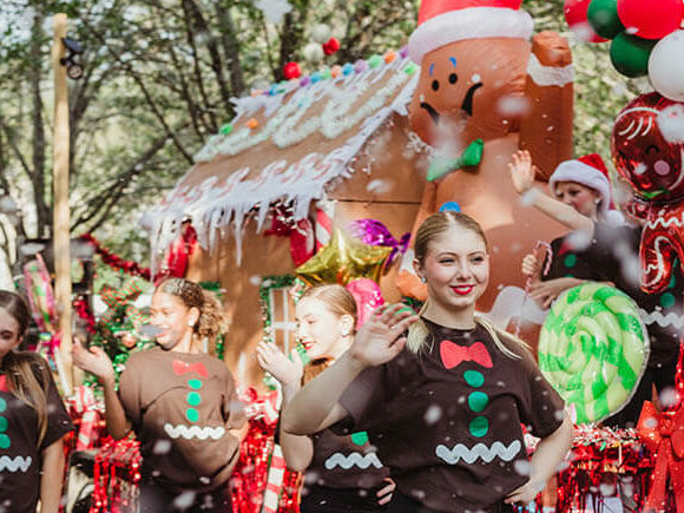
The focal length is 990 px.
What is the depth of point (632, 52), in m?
3.523
